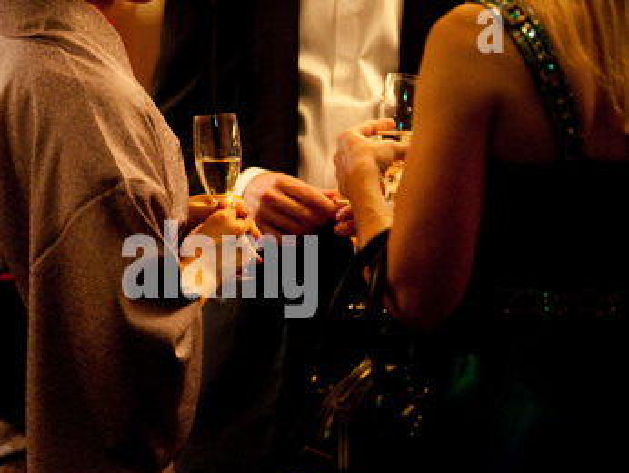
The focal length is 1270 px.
(1) How much distance separates the camera from the second champagne glass at (402, 119) in meters? Answer in a sentence.
Solution: Relative to the camera, the second champagne glass at (402, 119) sits at a depth of 1.43 meters.
(2) Which would the camera see as farther away: point (91, 413) or the champagne flute at (219, 155)? Answer in a sentence.
Solution: Between point (91, 413) and the champagne flute at (219, 155), the greater distance from the camera belongs to the champagne flute at (219, 155).
(3) the depth at point (337, 375) in meters? Answer in a sentence.
Solution: The estimated depth of point (337, 375) from the camera is 1.26 meters.
(4) Please compare point (231, 37) and point (579, 401) and say which is nearer to the camera. Answer in a sentence.
Solution: Comparing point (231, 37) and point (579, 401), the smaller distance from the camera belongs to point (579, 401).
